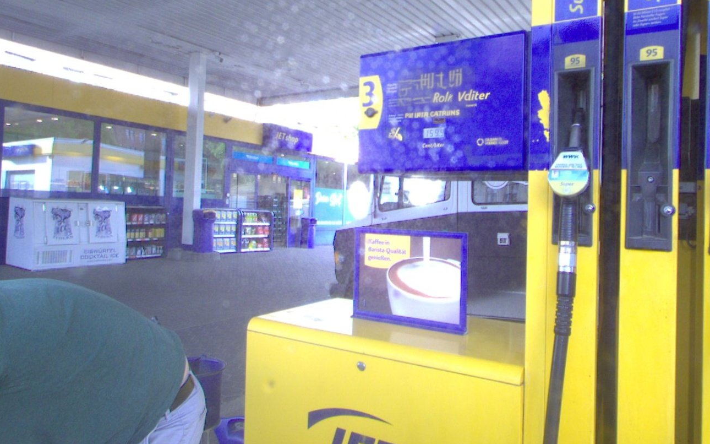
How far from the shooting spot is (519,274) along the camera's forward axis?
5292 millimetres

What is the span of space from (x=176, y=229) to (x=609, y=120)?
1275 centimetres

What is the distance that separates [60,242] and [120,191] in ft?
8.94

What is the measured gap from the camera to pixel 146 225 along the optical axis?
1223cm

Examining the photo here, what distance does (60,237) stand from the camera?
9664mm

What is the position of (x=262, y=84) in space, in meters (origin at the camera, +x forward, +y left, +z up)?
(15.37, 2.67, 3.82)

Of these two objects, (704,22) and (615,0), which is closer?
(704,22)

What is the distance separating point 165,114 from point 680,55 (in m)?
12.5

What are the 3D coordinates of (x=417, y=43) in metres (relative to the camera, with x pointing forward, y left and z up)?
(1.40, -0.16, 0.45)

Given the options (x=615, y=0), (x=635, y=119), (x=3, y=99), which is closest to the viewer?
(x=615, y=0)

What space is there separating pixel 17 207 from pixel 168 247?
332 centimetres

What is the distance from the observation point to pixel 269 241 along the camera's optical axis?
599 inches

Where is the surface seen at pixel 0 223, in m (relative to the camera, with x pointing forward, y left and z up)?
(9.75, 6.44, -0.03)

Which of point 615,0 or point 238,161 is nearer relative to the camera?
point 615,0

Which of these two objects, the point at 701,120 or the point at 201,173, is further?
the point at 201,173

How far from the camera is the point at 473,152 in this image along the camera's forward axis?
1490mm

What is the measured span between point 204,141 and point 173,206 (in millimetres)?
1742

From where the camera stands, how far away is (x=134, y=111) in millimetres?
11774

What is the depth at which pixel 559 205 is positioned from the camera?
51.0 inches

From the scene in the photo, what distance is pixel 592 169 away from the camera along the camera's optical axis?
1293 millimetres

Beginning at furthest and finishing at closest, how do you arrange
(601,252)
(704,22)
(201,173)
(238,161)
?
1. (238,161)
2. (201,173)
3. (601,252)
4. (704,22)

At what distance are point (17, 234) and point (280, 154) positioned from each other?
911cm

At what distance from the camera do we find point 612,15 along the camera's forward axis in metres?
1.26
